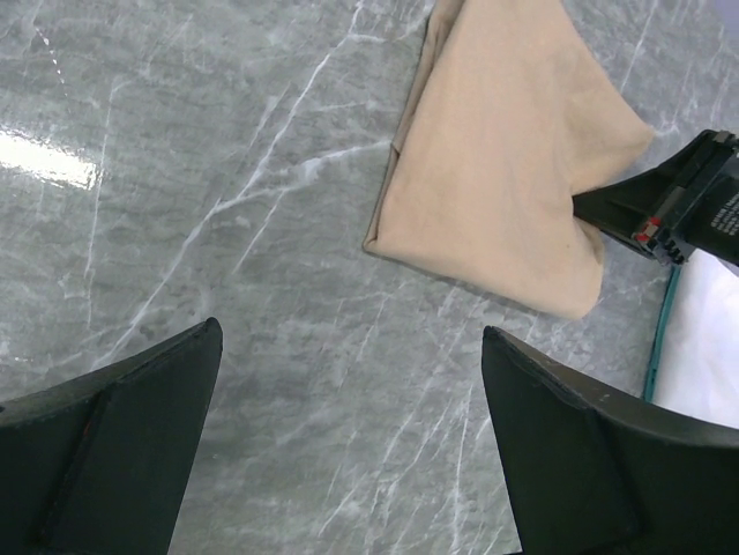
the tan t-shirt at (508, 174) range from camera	35.8 cm
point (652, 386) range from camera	53.9 cm
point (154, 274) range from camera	23.6 cm
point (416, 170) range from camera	31.2 cm
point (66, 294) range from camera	21.5 cm
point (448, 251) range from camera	32.7 cm
